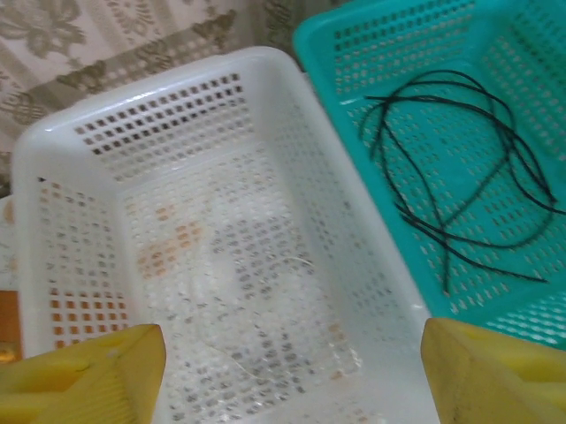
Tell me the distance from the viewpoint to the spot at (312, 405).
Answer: ~30.6 centimeters
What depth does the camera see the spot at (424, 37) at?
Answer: ~39.2 centimeters
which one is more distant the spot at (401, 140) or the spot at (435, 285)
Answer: the spot at (401, 140)
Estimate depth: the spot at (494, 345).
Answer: ~7.4 centimeters
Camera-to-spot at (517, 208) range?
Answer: ~35.8 centimeters
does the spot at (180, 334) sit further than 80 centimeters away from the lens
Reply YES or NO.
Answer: NO
